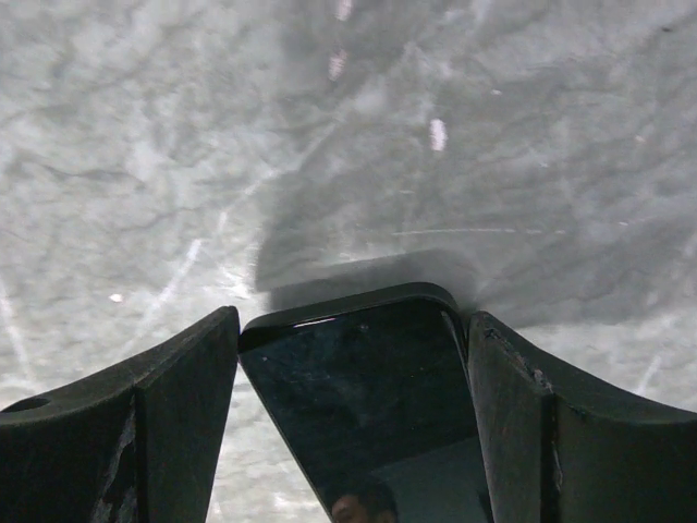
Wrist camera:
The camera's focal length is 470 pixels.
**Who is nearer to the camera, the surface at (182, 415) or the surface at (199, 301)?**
That's the surface at (182, 415).

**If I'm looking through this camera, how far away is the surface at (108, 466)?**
Its depth is about 0.075 meters.

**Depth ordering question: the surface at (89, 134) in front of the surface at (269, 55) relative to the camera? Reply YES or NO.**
NO

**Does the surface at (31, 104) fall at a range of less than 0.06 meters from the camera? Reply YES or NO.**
NO

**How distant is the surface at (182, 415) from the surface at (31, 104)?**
About 0.107 meters apart.

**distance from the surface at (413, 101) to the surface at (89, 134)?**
Around 0.097 meters, point to point.

